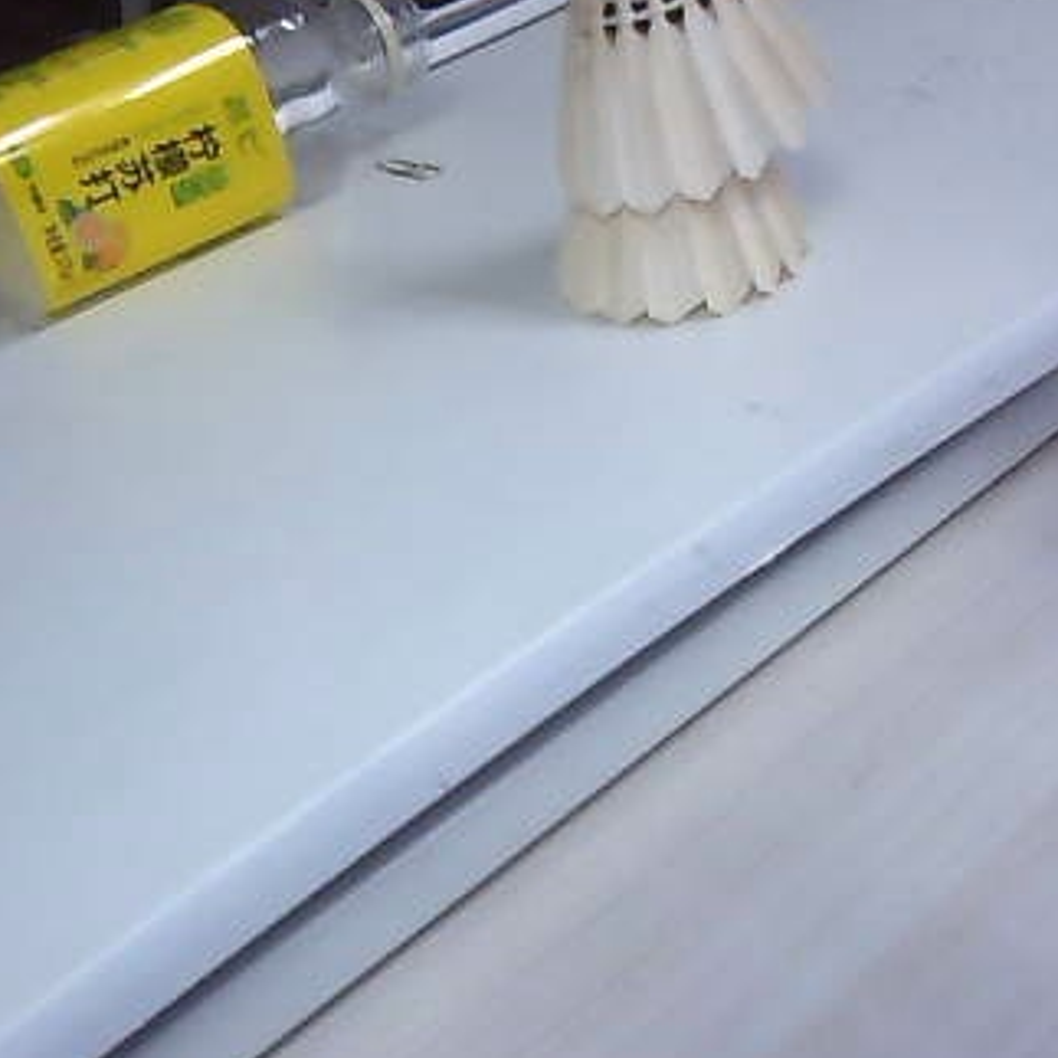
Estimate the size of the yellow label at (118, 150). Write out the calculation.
True span: about 8.1 cm
Endpoints: (8, 201), (264, 84)
Apparent span = sqrt((264 - 8)^2 + (201 - 84)^2) = 281 px
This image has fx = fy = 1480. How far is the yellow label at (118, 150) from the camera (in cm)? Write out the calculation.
Distance from the camera = focal length * true span / apparent span = 1480 * 8.1 / 281 = 42.7 cm
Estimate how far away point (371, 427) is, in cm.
34.0
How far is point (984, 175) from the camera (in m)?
0.380
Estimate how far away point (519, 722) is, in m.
0.263
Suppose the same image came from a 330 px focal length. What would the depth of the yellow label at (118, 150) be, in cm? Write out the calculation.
Distance from the camera = focal length * true span / apparent span = 330 * 8.1 / 281 = 9.5 cm
